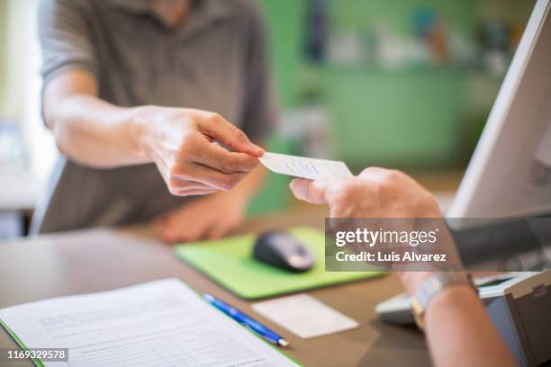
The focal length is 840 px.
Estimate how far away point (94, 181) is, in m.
1.214
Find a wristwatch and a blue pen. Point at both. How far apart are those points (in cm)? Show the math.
Wristwatch: at (434, 290), depth: about 72.0 cm
Blue pen: at (247, 321), depth: about 83.6 cm
Difference in the image plane: about 17.1 cm
Depth difference = 83.6 - 72.0 = 11.6 cm
Distance = sqrt(difference in the image plane^2 + depth difference^2) = sqrt(17.1^2 + 11.6^2) = 20.7 cm
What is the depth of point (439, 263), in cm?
73.5
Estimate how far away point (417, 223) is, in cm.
73.8
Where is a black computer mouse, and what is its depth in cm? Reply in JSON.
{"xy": [283, 251], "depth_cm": 100.6}
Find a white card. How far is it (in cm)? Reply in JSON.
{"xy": [304, 316], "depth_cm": 87.4}
